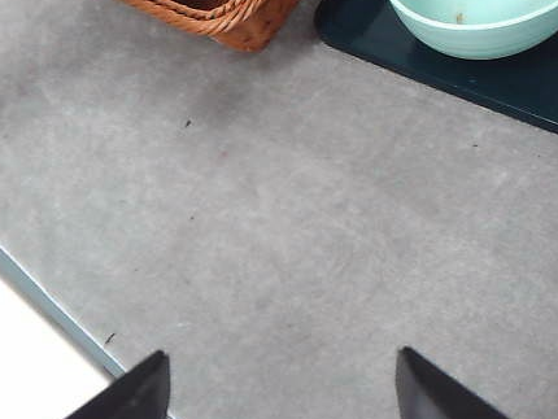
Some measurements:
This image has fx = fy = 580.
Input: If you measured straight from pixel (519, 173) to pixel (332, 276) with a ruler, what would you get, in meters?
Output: 0.117
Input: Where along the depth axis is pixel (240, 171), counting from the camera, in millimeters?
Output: 385
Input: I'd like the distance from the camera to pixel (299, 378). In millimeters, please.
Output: 312
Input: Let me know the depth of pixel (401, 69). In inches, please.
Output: 14.7
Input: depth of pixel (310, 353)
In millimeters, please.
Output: 316
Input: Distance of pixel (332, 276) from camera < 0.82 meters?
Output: yep
